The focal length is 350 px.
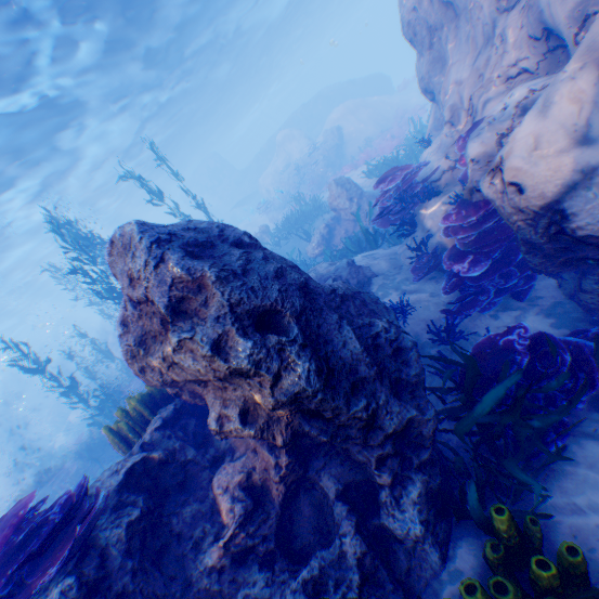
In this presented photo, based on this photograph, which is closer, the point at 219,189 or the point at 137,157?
the point at 137,157

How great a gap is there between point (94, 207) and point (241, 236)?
34843 millimetres

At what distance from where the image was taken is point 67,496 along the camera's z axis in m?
3.88

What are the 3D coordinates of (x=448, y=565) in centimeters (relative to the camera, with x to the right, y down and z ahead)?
(136, 244, 336)

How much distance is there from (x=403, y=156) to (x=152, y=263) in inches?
613

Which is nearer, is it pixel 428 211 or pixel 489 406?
pixel 489 406

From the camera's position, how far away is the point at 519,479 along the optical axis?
3.27 m

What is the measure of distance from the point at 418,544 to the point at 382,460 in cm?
75

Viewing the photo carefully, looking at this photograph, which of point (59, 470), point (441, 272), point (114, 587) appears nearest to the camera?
point (114, 587)

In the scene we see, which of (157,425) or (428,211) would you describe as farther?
(428,211)

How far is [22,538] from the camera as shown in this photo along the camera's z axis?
133 inches

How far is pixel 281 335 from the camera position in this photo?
3.55 meters

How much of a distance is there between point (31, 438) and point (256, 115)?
59.0m

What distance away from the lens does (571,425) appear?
413 cm

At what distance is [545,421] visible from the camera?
10.9 ft

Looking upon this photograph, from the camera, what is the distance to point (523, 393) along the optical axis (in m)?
3.23

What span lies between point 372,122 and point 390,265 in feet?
76.9

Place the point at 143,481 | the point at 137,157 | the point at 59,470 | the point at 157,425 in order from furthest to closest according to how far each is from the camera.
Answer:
the point at 137,157 > the point at 59,470 > the point at 157,425 > the point at 143,481

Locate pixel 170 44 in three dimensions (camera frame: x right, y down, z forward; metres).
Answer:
(-7.26, -14.33, 18.56)

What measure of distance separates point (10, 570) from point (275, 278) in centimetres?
378

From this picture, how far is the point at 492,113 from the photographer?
5.81m

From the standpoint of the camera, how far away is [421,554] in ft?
11.2

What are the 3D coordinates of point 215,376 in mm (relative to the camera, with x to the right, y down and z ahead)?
(-809, 721, 3298)
